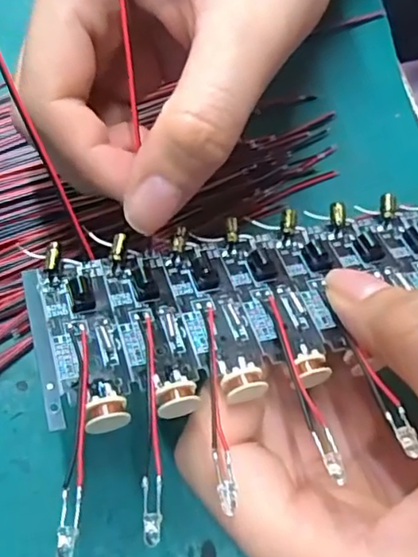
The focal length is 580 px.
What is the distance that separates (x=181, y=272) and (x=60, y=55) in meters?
0.062

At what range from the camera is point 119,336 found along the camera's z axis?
5.25 inches

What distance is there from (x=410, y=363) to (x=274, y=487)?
0.038m

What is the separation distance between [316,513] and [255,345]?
0.037m

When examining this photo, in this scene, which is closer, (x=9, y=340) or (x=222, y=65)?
(x=222, y=65)

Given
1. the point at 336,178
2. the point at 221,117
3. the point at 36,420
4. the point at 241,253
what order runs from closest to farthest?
the point at 221,117, the point at 241,253, the point at 36,420, the point at 336,178

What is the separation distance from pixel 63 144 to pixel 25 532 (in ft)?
0.368

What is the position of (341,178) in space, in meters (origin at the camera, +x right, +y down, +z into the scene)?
(0.049, -0.039, 0.227)

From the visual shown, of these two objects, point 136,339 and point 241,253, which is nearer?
point 136,339

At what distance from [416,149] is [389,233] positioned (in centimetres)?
8.8

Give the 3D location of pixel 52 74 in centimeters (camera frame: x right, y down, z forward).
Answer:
(-3.9, -5.0, 13.5)

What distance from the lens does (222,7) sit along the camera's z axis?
0.136 metres

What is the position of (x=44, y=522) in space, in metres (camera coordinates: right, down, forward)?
(-0.049, 0.071, 0.169)

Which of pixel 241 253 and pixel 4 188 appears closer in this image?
pixel 241 253

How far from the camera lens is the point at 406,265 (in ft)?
0.540

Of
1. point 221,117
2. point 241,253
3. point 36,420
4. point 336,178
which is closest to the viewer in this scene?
point 221,117

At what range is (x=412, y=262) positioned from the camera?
0.541 feet

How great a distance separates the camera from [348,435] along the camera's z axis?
0.519 feet

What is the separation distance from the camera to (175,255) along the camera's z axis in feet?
0.491

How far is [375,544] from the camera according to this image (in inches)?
4.49

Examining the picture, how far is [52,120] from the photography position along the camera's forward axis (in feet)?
0.453

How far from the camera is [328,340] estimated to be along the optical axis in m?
0.144

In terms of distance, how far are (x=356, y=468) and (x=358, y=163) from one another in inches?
4.91
